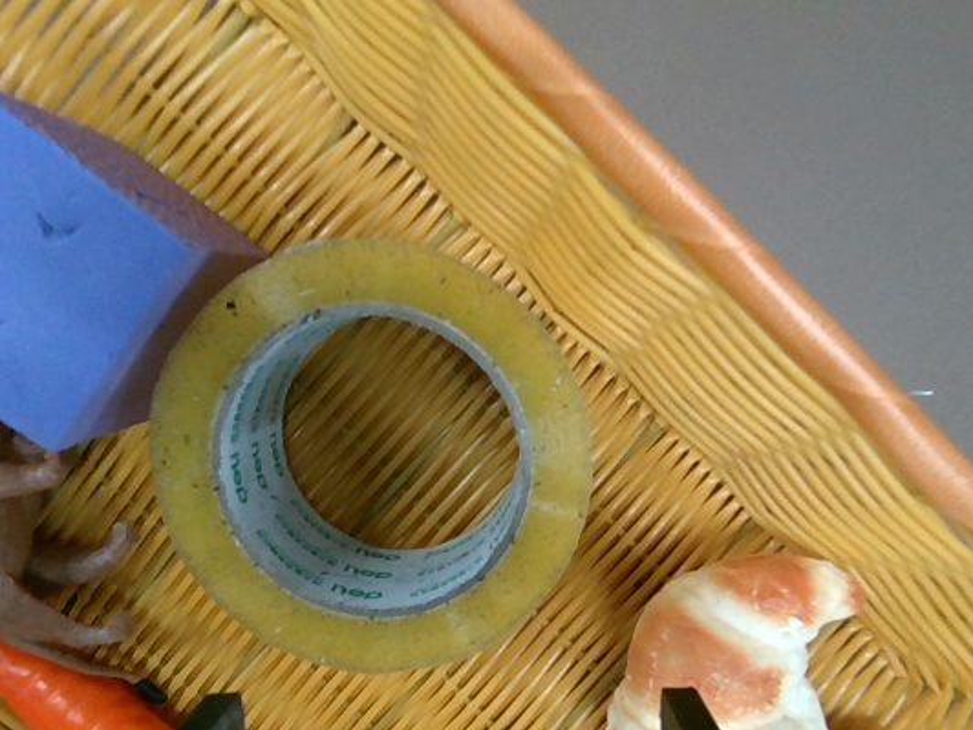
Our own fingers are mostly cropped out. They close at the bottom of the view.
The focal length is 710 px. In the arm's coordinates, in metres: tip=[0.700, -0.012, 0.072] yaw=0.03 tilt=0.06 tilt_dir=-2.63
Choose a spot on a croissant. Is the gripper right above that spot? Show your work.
Croissant: pixel (743, 687)
Spot straight below the gripper: (464, 655)
Gap right in the picture ≈ 0.074 m
Gap up in the picture ≈ -0.010 m
Picture right, in the arm's axes = (cos(yaw), sin(yaw)) = (cos(0.03), sin(0.03)) = (1.000, 0.030)
Picture up, in the arm's axes = (-sin(yaw), cos(yaw)) = (-0.030, 1.000)
Move = gap right * picture right + gap up * picture up = 0.074 * (1.000, 0.030) + (-0.010) * (-0.030, 1.000) = (0.074, -0.008) m
Goal = tip + move = (0.700, -0.012) + (0.074, -0.008) = (0.774, -0.020) m
Length of the move = sqrt(0.074^2 + (-0.008)^2) = 0.074 m
Lined up (within 0.02 m)? 0.074 >= 0.02, so no
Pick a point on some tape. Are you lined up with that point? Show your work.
Tape: pixel (372, 454)
Spot straight below the gripper: (464, 655)
Gap right in the picture ≈ -0.035 m
Gap up in the picture ≈ 0.046 m
Picture right, in the arm's axes = (cos(yaw), sin(yaw)) = (cos(0.03), sin(0.03)) = (1.000, 0.030)
Picture up, in the arm's axes = (-sin(yaw), cos(yaw)) = (-0.030, 1.000)
Move = gap right * picture right + gap up * picture up = -0.035 * (1.000, 0.030) + 0.046 * (-0.030, 1.000) = (-0.036, 0.045) m
Goal = tip + move = (0.700, -0.012) + (-0.036, 0.045) = (0.664, 0.033) m
Length of the move = sqrt((-0.036)^2 + 0.045^2) = 0.058 m
Lined up (within 0.02 m)? 0.058 >= 0.02, so no
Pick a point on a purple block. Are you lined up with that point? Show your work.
Purple block: pixel (42, 257)
Spot straight below the gripper: (464, 655)
Gap right in the picture ≈ -0.093 m
Gap up in the picture ≈ 0.103 m
Picture right, in the arm's axes = (cos(yaw), sin(yaw)) = (cos(0.03), sin(0.03)) = (1.000, 0.030)
Picture up, in the arm's axes = (-sin(yaw), cos(yaw)) = (-0.030, 1.000)
Move = gap right * picture right + gap up * picture up = -0.093 * (1.000, 0.030) + 0.103 * (-0.030, 1.000) = (-0.096, 0.100) m
Goal = tip + move = (0.700, -0.012) + (-0.096, 0.100) = (0.604, 0.088) m
Length of the move = sqrt((-0.096)^2 + 0.100^2) = 0.139 m
Lined up (within 0.02 m)? 0.139 >= 0.02, so no
